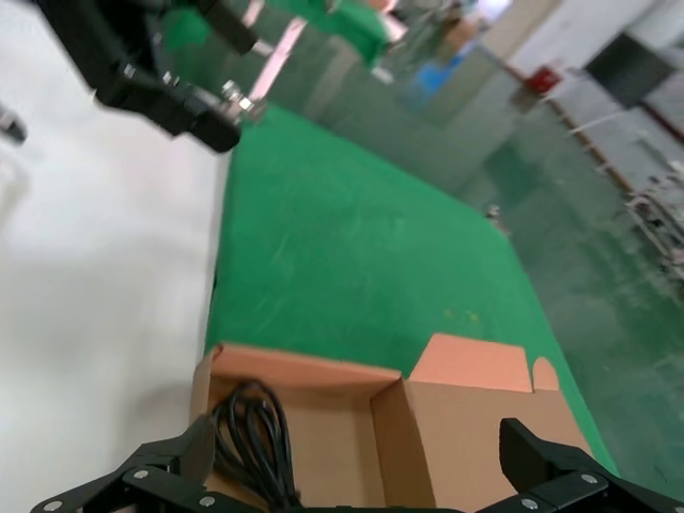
> Along the optical axis, what's the offset from the surface at column 226, row 248 to the surface at column 665, row 262? Measure in centimetres. Digits only.
404.0
> If I'm looking through this camera, how far away is the box at column 352, row 428? Measure in centimetres. Digits only.
38.3
> From the box at column 352, row 428, how far is the surface at column 37, row 332? Measure in centimetres. Digits only.
26.2
> How much is the distance from the surface at column 635, row 415 to the surface at column 25, row 227? Measure in centimetres. Digits only.
264.3
> How far from the camera would you say the surface at column 279, row 355 is? Measure in centimetres. Digits only.
32.5
